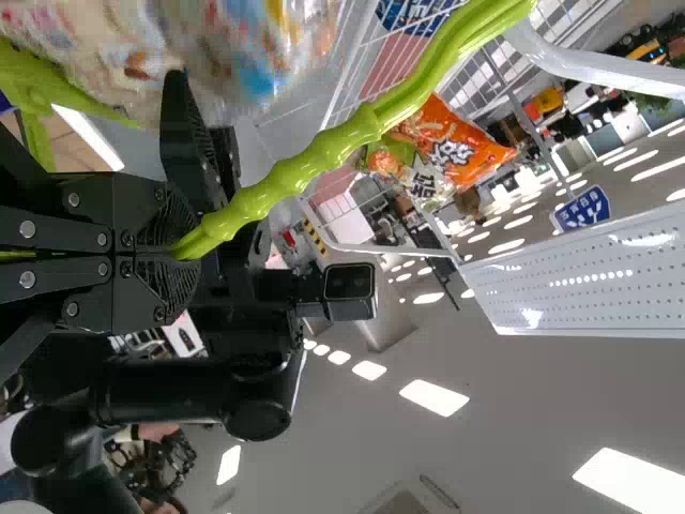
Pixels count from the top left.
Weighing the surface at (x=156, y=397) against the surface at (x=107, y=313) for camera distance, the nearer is the surface at (x=107, y=313).
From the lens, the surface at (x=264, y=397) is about four hundred fifteen millimetres away.
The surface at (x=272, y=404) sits four hundred fifteen millimetres from the camera.
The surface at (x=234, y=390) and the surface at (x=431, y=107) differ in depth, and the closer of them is the surface at (x=234, y=390).
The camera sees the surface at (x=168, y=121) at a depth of two hundred twenty-two millimetres.
